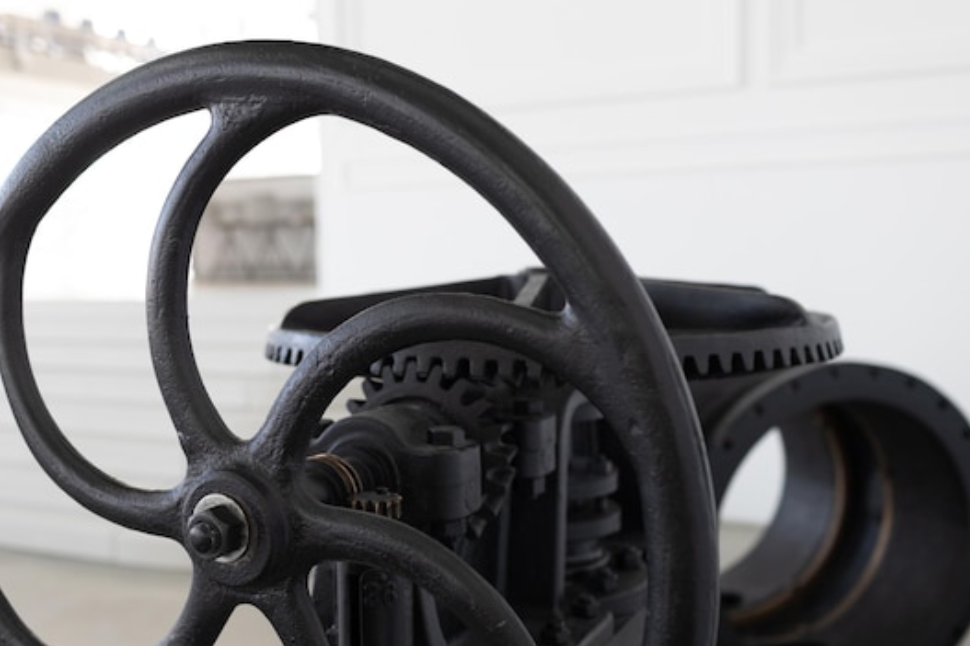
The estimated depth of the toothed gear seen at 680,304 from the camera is 153.5 centimeters.
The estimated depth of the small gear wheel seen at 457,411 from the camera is 130.3 centimeters.
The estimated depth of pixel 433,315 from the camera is 105.4 centimeters.
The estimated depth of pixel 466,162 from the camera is 103.8 centimeters.
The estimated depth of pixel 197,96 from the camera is 110.5 centimeters.
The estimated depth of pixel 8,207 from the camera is 117.9 centimeters.
